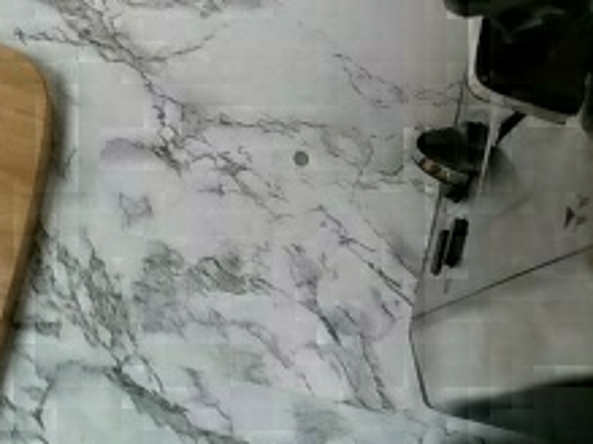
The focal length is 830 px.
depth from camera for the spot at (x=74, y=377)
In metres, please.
0.296
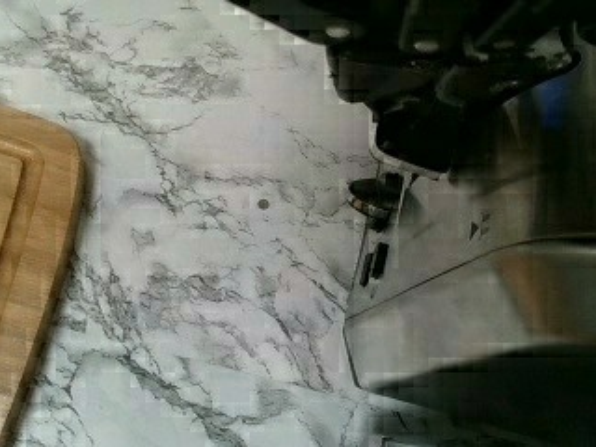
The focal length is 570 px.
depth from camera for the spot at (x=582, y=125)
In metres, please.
0.148
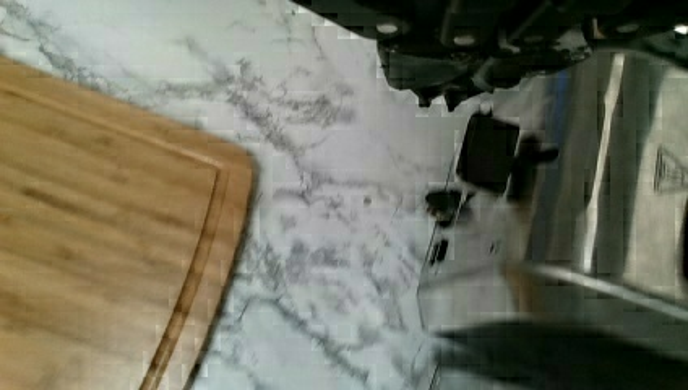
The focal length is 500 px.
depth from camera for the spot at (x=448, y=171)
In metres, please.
0.413
